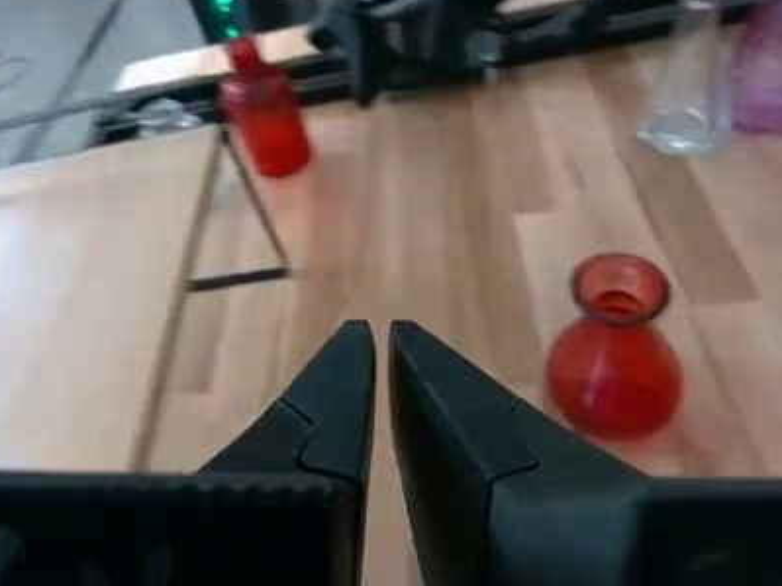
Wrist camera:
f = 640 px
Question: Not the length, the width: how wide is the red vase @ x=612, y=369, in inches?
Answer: 2.2 inches

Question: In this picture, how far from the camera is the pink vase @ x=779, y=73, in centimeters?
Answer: 45.3 centimeters

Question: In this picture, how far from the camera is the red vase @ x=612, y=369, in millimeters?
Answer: 312 millimeters

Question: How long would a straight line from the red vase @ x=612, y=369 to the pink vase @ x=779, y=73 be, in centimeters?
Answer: 29.6 centimeters

